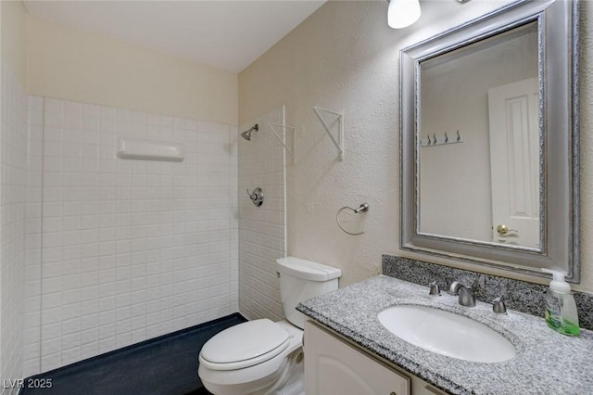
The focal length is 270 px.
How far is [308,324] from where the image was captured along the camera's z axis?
0.93m

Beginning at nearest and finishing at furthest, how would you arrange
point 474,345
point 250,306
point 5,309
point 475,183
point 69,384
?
point 474,345 → point 475,183 → point 5,309 → point 69,384 → point 250,306

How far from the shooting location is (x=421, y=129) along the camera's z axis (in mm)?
1125

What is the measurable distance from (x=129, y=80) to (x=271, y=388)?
2204 mm

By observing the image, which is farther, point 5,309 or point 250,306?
point 250,306

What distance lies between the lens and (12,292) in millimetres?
1399

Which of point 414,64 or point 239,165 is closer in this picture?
point 414,64

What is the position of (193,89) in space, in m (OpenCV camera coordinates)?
(-0.86, -0.90, 2.27)

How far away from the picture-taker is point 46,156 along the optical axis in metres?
1.71

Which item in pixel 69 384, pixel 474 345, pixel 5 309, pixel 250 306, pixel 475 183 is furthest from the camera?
pixel 250 306

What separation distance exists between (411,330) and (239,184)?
1.87 metres

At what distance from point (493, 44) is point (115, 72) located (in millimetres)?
2234

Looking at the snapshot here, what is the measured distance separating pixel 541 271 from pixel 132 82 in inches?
99.1

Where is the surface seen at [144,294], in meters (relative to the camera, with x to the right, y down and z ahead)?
(-1.14, 0.72, 2.03)

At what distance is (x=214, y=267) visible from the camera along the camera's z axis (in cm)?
234

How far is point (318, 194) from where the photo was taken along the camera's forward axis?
5.35ft

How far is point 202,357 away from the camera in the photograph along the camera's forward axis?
1.26m

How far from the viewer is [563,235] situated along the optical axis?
0.78 meters

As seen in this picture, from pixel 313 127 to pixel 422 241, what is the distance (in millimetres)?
917

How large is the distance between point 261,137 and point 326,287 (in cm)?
126

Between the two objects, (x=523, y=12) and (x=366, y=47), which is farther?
(x=366, y=47)

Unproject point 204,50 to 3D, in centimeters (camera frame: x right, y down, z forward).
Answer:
(-71, -113, 209)

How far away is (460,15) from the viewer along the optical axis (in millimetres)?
1003
